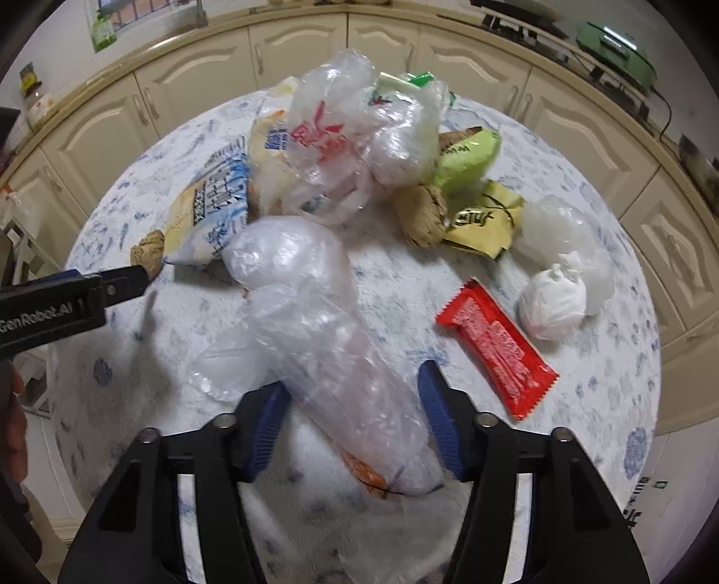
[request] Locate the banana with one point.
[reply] I can't see the banana here.
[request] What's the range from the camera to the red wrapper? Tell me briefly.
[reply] About 0.117 m.
